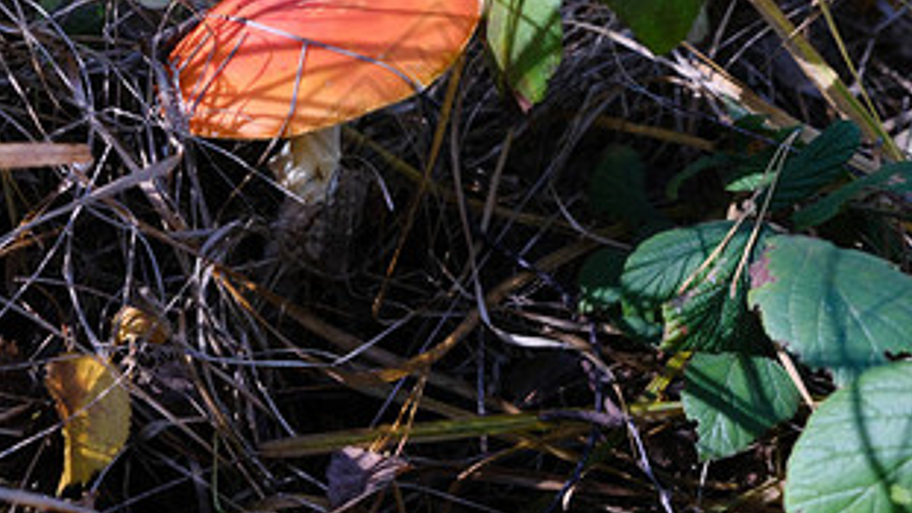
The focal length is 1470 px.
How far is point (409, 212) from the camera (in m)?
0.55
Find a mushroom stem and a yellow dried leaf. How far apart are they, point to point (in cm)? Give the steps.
Mushroom stem: pixel (309, 165), depth ≈ 52.1 cm
Yellow dried leaf: pixel (89, 414), depth ≈ 45.4 cm
Gap in the image plane ≈ 10.2 cm
Depth gap = 52.1 - 45.4 = 6.7 cm
Straight-line distance = sqrt(gap in the image plane^2 + depth gap^2) = sqrt(10.2^2 + 6.7^2) = 12.2 cm
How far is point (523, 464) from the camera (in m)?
0.50
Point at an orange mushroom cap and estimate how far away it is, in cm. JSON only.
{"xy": [324, 45], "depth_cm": 45.9}
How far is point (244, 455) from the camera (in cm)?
47.7
